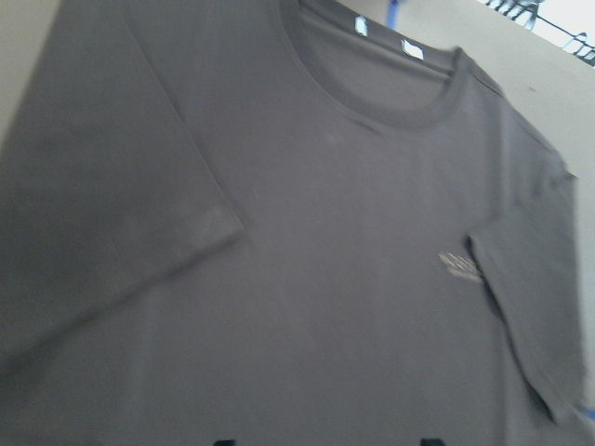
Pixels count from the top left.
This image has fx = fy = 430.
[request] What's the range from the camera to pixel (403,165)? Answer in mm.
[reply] 357 mm.
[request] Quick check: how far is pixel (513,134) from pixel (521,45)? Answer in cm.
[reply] 11.9 cm.
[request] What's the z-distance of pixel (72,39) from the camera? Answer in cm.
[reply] 26.3 cm.
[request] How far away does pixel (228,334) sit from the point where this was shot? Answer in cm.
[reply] 26.4 cm.
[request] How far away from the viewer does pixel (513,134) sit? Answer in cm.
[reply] 42.9 cm.
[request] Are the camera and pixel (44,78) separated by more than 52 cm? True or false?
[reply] False.
